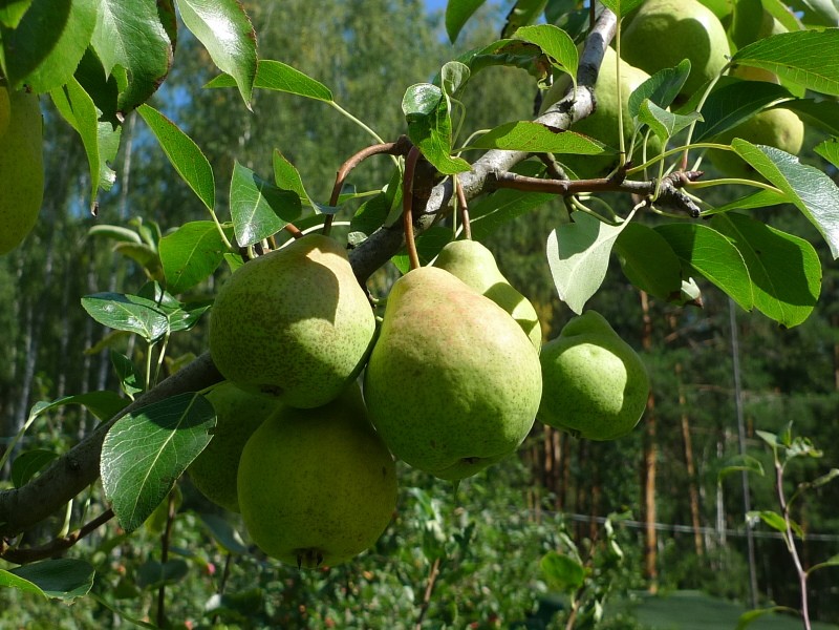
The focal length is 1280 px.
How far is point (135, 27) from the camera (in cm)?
42.6
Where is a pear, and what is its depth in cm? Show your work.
Pixel: (450, 376)
Endpoints: (423, 267), (475, 473)
Apparent size = √((475 - 423)² + (473 - 267)²) = 212 px
Real size ≈ 8.1 cm
Depth = focal length × real size / apparent size = 1280 × 8.1 / 212 = 48.9 cm
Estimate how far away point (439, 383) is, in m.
0.483
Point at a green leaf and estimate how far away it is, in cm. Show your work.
Pixel: (538, 140)
Endpoints: (475, 139), (614, 150)
Apparent size = √((614 - 475)² + (150 - 139)²) = 139 px
Real size ≈ 5.7 cm
Depth = focal length × real size / apparent size = 1280 × 5.7 / 139 = 52.5 cm
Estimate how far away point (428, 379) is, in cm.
48.4
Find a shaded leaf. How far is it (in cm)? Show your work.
Pixel: (152, 454)
Endpoints: (113, 510), (198, 394)
Apparent size = √((198 - 113)² + (510 - 394)²) = 144 px
Real size ≈ 5.5 cm
Depth = focal length × real size / apparent size = 1280 × 5.5 / 144 = 48.9 cm
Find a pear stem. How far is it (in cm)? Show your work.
Pixel: (409, 206)
Endpoints: (411, 147), (412, 269)
Apparent size = √((412 - 411)² + (269 - 147)²) = 122 px
Real size ≈ 5.1 cm
Depth = focal length × real size / apparent size = 1280 × 5.1 / 122 = 53.5 cm
